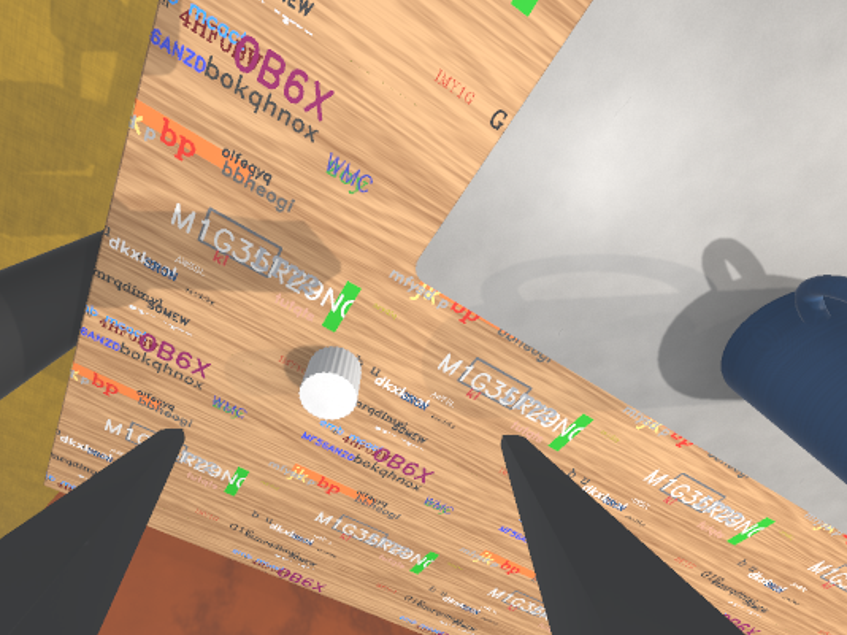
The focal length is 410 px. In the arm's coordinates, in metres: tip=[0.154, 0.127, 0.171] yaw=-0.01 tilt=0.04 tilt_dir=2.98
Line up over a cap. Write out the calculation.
Cap: at (330, 383)
Going straight down, the gripper lands at: (369, 279)
Error right in the image ≈ -0.020 m
Error up in the image ≈ -0.054 m
Image right, in the arm's axes = (cos(yaw), sin(yaw)) = (cos(-0.01), sin(-0.01)) = (1.000, -0.010)
Image up, in the arm's axes = (-sin(yaw), cos(yaw)) = (0.010, 1.000)
Move = error right · image right + error up · image up = -0.020 · (1.000, -0.010) + (-0.054) · (0.010, 1.000) = (-0.021, -0.054) m
Goal = tip + move = (0.154, 0.127) + (-0.021, -0.054) = (0.133, 0.073) m
Length of the move = √((-0.021)² + (-0.054)²) = 0.058 m
Lined up to begin with (within 0.02 m)? 0.058 ≥ 0.02, so no
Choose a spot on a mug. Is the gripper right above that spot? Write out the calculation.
Mug: at (814, 372)
Going straight down, the gripper lands at: (369, 279)
Error right in the image ≈ 0.219 m
Error up in the image ≈ -0.023 m
Image right, in the arm's axes = (cos(yaw), sin(yaw)) = (cos(-0.01), sin(-0.01)) = (1.000, -0.010)
Image up, in the arm's axes = (-sin(yaw), cos(yaw)) = (0.010, 1.000)
Move = error right · image right + error up · image up = 0.219 · (1.000, -0.010) + (-0.023) · (0.010, 1.000) = (0.219, -0.025) m
Goal = tip + move = (0.154, 0.127) + (0.219, -0.025) = (0.373, 0.102) m
Length of the move = √(0.219² + (-0.025)²) = 0.220 m
Lined up (within 0.02 m)? 0.220 ≥ 0.02, so no
